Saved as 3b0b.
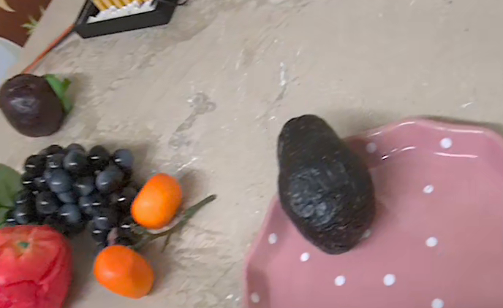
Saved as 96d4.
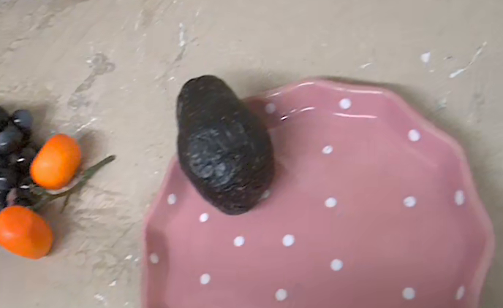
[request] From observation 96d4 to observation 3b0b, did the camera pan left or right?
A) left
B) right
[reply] A
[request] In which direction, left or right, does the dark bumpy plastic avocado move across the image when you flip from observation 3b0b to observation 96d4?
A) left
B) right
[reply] A
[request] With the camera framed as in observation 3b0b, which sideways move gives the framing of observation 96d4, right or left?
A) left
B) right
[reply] B
